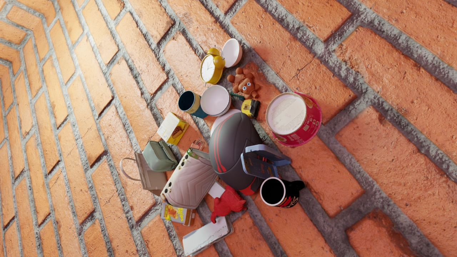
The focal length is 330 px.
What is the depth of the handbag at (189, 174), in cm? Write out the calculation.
Endpoints: (207, 153), (175, 206)
Real size ≈ 21.4 cm
Size in the image = √((207 - 175)² + (206 - 153)²) = 62 px
Depth = focal length × real size / size in the image = 330 × 21.4 / 62 = 113.9 cm
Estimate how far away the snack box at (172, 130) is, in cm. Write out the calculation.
Endpoints: (180, 117), (164, 141)
Real size ≈ 11.5 cm
Size in the image = √((180 - 164)² + (141 - 117)²) = 29 px
Depth = focal length × real size / size in the image = 330 × 11.5 / 29 = 130.9 cm
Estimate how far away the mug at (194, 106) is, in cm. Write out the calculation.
Endpoints: (177, 101), (207, 115)
Real size ≈ 12.7 cm
Size in the image = √((207 - 177)² + (115 - 101)²) = 33 px
Depth = focal length × real size / size in the image = 330 × 12.7 / 33 = 127.0 cm
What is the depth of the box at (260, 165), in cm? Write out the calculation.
Endpoints: (241, 161), (291, 161)
Real size ≈ 14.5 cm
Size in the image = 291 - 241 = 50 px
Depth = focal length × real size / size in the image = 330 × 14.5 / 50 = 95.7 cm
